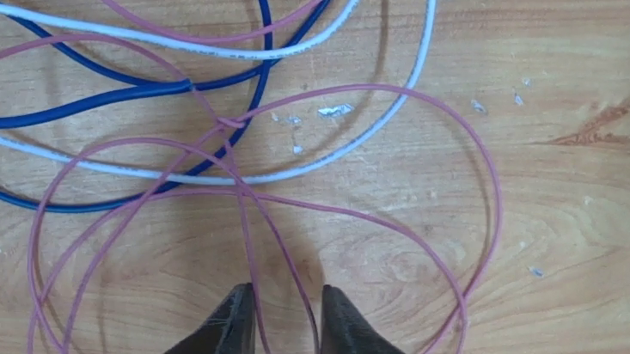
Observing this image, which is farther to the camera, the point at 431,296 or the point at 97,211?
the point at 431,296

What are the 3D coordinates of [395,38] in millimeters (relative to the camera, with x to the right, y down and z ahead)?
(20, -34, 141)

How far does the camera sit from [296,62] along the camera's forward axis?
0.138 metres

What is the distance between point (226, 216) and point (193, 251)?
1.3 centimetres

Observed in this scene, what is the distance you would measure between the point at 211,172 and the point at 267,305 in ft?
0.135

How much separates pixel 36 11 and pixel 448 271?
0.405 feet

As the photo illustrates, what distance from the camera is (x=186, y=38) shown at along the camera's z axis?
0.424 feet

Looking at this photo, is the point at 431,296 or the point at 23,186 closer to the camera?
the point at 23,186

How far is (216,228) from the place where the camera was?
14.5 cm

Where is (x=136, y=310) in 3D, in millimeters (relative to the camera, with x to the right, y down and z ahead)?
(-49, 36, 146)

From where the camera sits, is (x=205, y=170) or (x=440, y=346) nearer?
(x=205, y=170)

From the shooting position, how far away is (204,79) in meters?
0.135

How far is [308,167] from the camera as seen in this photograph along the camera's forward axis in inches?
5.53

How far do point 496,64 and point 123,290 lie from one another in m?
0.114

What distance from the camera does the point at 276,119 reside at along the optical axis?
0.141 meters

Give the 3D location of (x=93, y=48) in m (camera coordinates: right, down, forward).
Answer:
(-0.051, -0.029, 0.128)

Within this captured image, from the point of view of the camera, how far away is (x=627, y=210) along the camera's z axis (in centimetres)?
16.7

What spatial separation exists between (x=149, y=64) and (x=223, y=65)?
0.017 metres

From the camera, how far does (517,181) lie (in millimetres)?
158

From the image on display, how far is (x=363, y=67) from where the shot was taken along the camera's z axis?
0.142 m
